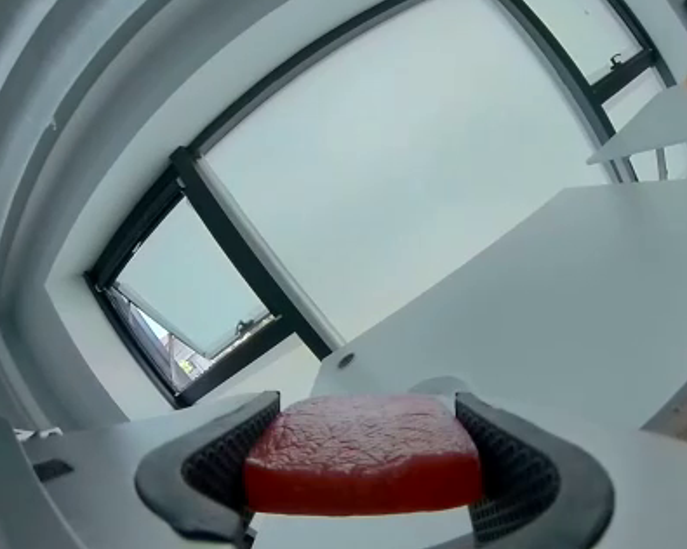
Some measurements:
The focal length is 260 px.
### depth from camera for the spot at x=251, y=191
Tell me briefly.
Somewhere near 1063 mm.

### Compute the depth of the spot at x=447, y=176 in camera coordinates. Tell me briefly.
Around 969 mm.

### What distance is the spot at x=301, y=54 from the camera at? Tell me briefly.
862 mm or so.

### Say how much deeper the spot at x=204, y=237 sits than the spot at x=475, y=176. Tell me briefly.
The spot at x=204, y=237 is 169 mm farther back.

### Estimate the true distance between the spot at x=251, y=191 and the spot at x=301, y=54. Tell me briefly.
That's roughly 610 mm.

